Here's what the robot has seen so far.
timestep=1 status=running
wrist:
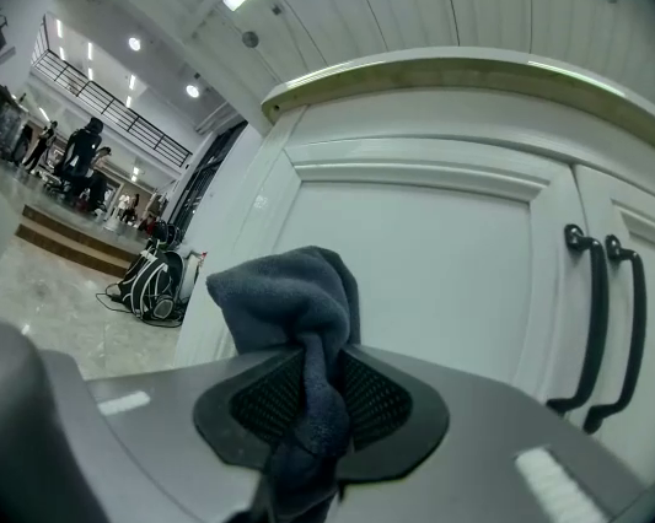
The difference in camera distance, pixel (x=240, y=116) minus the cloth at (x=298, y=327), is 338.0cm.
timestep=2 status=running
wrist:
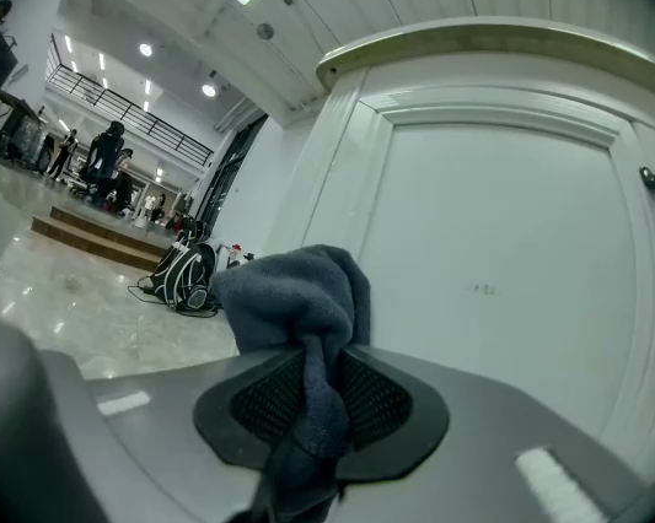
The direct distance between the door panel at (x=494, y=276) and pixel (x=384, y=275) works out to 6.3cm.
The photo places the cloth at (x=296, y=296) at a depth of 9.6cm.
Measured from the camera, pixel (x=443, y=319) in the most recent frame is 8.8cm away.
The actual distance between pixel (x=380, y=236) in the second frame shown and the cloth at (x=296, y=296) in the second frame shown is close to 6.6cm.
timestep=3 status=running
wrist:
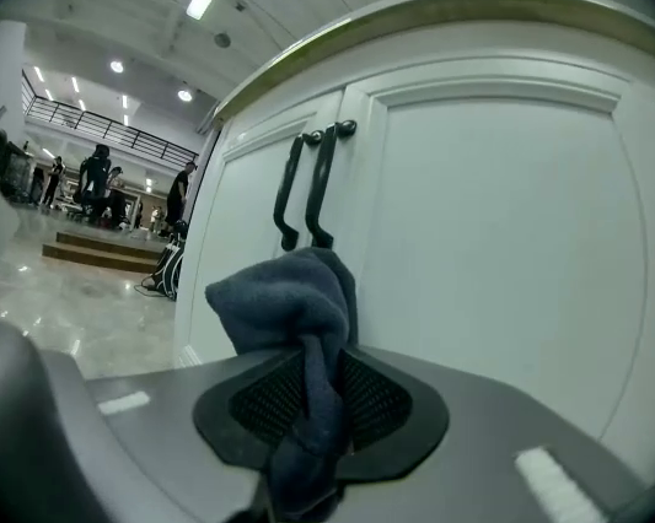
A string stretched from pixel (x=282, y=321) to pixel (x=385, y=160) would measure 12.6cm.
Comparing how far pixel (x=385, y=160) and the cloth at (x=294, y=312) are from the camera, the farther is pixel (x=385, y=160).
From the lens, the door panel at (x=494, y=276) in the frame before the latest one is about 7.9cm away.
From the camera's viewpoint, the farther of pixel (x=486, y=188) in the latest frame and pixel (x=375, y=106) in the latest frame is pixel (x=375, y=106) in the latest frame.
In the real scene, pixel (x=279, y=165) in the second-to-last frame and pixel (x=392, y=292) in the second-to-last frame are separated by 268.4cm, point to point.
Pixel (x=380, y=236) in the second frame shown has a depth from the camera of 11.9cm.
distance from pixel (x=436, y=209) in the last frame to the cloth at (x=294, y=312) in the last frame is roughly 10.0cm
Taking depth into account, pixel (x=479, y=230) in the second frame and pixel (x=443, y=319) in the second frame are 5.5cm apart.
